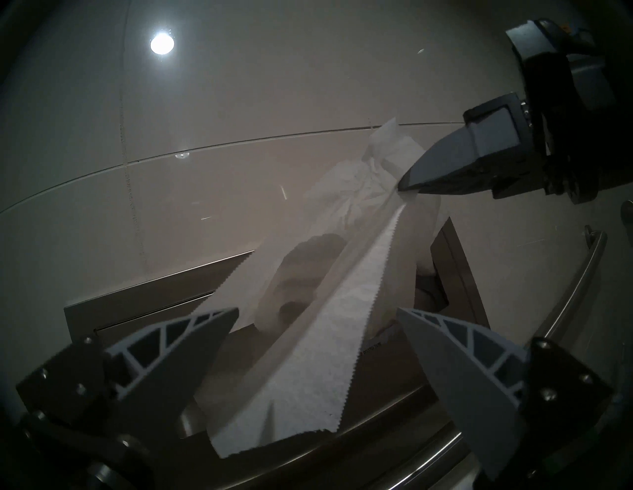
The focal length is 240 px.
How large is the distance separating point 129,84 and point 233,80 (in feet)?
0.404

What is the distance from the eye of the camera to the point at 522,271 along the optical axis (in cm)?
35.7

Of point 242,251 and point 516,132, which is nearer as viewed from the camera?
point 516,132

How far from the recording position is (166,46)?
248 mm

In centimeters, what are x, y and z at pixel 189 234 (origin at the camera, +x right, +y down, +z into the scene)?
(-11.7, -1.0, 21.4)

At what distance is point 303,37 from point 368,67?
112mm

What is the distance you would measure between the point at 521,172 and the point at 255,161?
0.230m

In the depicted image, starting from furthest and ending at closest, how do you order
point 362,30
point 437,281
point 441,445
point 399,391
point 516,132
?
1. point 362,30
2. point 437,281
3. point 399,391
4. point 441,445
5. point 516,132

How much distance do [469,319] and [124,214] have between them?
405 mm

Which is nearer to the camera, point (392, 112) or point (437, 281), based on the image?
point (437, 281)

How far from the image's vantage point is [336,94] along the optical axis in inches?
12.32

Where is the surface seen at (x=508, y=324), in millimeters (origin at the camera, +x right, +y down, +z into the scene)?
(287, 117, 318)

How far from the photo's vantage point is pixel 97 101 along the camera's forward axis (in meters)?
0.207

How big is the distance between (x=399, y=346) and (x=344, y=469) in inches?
5.42

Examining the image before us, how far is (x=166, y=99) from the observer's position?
235 millimetres

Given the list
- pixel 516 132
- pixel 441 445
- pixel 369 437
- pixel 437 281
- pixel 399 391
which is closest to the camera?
pixel 516 132

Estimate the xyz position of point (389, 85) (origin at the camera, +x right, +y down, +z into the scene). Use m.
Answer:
(0.117, -0.257, 0.355)

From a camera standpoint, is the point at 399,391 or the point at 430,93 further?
the point at 430,93

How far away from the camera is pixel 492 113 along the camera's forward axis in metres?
0.110

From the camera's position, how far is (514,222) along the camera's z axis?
378mm

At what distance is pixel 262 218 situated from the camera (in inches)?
9.47

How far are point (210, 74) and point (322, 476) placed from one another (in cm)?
45.4

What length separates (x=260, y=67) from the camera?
284mm
